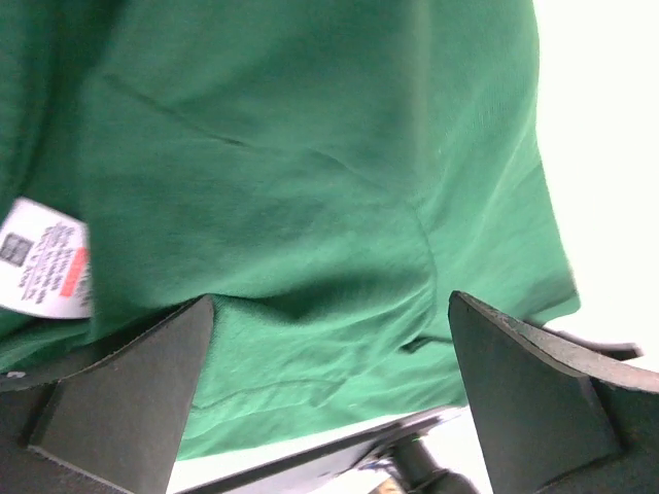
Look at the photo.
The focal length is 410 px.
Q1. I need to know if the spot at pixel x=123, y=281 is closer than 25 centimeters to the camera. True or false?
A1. True

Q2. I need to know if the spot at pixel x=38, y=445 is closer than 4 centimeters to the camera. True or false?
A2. False

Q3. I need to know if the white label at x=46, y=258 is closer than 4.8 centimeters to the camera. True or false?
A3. False

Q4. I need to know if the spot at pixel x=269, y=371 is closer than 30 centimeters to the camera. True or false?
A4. True

